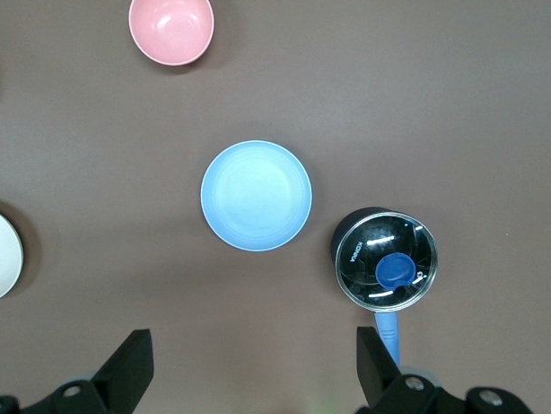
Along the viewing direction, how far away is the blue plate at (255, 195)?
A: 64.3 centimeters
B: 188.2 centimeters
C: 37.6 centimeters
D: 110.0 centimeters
A: 64.3 centimeters
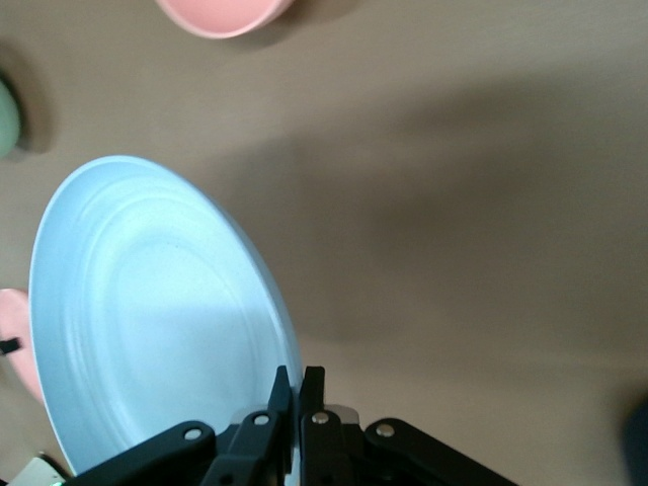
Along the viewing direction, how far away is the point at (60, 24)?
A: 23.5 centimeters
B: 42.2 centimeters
B: 42.2 centimeters
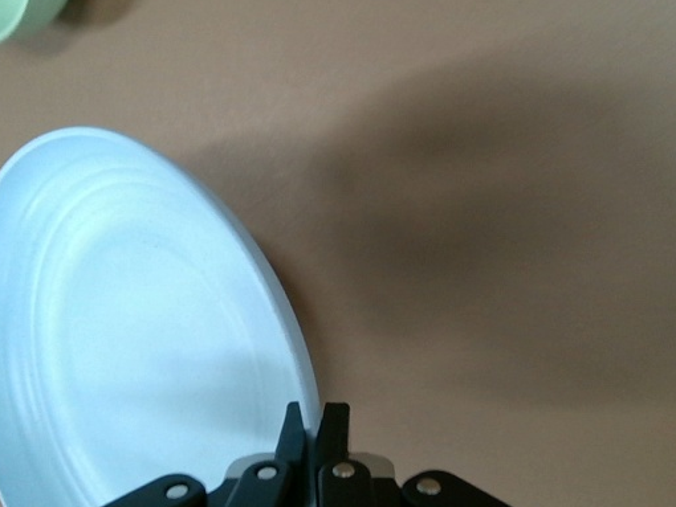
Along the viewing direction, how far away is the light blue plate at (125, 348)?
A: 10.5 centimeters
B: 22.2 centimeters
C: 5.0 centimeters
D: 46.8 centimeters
B: 22.2 centimeters
